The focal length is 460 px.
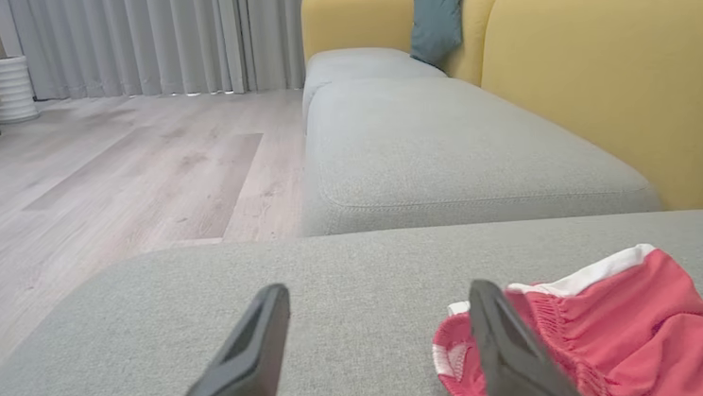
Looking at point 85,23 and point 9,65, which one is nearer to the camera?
point 9,65

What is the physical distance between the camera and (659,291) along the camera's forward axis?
27.4 centimetres

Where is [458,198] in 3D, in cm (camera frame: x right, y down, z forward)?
(15.8, 0.1, 67.6)

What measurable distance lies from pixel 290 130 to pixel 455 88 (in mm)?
1269

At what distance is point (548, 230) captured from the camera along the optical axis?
476 millimetres

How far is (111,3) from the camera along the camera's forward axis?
11.476 feet

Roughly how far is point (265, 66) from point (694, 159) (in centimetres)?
339.3

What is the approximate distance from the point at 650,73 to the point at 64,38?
388.7 centimetres

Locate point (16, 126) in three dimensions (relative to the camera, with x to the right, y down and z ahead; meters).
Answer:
(-1.986, -0.422, 2.866)

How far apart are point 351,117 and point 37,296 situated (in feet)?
2.787

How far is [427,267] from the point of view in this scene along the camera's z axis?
0.406 metres

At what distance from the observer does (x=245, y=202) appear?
62.40 inches

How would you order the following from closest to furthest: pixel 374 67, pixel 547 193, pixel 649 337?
pixel 649 337
pixel 547 193
pixel 374 67

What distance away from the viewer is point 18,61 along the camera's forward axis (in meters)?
2.917

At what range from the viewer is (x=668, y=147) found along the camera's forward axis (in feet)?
2.427

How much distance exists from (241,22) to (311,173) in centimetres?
308.5

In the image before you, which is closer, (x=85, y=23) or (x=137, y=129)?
(x=137, y=129)

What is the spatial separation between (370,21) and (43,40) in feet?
8.029

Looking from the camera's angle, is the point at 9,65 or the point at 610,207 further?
the point at 9,65

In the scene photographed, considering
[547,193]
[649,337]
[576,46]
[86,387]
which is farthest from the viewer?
[576,46]

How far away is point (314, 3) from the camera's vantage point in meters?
2.811

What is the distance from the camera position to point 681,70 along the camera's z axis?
0.720 metres

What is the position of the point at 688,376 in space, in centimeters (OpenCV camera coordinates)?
(17.2, 9.0, 21.4)
